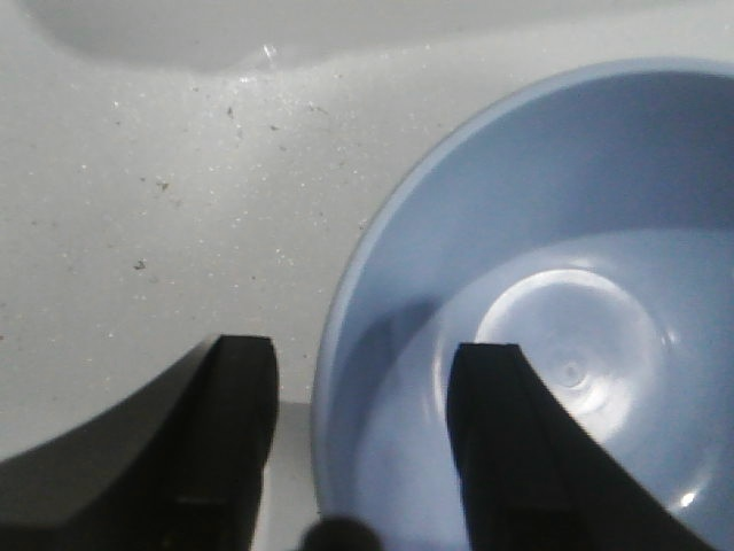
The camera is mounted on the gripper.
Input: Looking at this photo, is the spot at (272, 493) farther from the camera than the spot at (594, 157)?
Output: Yes
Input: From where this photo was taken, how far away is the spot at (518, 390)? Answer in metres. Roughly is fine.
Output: 0.09 m
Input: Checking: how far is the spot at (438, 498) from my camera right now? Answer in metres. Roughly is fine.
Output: 0.15 m
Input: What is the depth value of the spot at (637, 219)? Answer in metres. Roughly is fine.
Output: 0.15 m
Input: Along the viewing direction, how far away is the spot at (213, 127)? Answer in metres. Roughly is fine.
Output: 0.16 m
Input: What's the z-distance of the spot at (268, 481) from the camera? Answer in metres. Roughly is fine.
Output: 0.15 m
